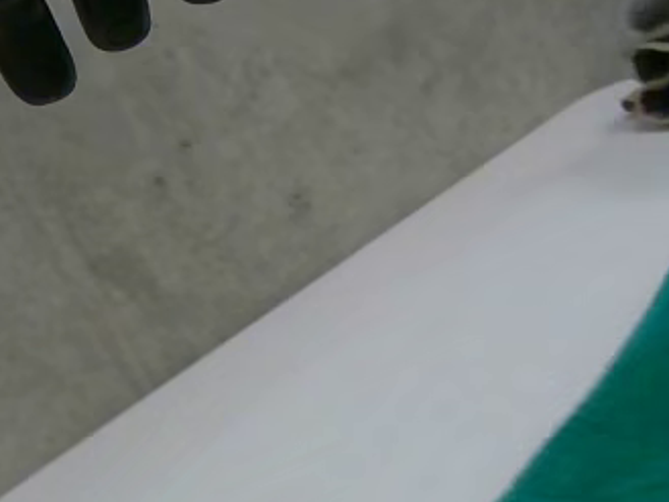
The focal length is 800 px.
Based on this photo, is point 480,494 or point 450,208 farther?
point 450,208

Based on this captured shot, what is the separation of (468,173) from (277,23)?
0.874 ft

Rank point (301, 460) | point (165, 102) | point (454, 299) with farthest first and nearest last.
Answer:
point (165, 102) → point (454, 299) → point (301, 460)

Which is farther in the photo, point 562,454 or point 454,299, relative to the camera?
point 454,299

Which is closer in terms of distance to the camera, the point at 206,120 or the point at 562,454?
the point at 562,454

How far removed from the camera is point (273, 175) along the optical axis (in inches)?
29.61

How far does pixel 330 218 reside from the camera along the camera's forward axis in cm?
78.4

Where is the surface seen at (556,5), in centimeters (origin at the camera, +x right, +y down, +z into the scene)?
(26.6, -29.5, 95.9)

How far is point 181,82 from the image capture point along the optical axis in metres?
0.708

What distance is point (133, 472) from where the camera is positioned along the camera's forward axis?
0.525 metres

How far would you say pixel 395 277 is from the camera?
649mm

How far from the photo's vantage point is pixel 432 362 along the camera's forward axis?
0.459 m

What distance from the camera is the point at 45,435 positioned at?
0.638m

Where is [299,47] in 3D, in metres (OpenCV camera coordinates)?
(-0.033, -0.194, 0.772)

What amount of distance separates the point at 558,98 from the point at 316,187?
359 mm

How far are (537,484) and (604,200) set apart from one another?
32.9 cm

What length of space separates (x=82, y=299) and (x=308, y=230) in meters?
0.221

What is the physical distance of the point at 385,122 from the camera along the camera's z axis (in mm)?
822

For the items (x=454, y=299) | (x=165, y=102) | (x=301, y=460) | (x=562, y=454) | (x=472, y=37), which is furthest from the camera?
(x=472, y=37)

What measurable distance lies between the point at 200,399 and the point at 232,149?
243 millimetres

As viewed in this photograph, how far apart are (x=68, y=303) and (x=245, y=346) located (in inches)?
5.82

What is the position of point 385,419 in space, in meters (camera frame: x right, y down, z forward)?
(0.027, 0.090, 0.422)

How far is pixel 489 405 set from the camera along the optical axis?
386 millimetres
